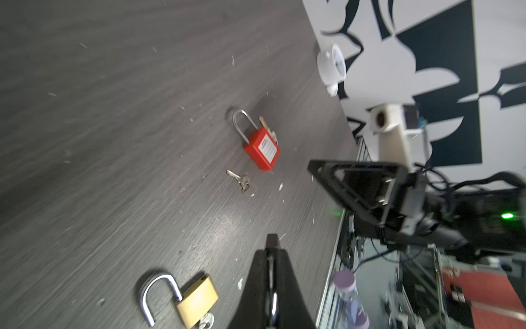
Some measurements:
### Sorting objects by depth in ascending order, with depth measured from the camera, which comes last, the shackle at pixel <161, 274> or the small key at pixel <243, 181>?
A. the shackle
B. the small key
B. the small key

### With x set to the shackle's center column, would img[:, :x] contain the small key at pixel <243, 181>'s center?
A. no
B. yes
A. no

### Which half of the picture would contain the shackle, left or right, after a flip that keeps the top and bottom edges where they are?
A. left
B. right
B. right

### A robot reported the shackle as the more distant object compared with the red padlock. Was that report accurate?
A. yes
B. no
B. no

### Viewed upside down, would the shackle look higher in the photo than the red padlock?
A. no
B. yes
B. yes

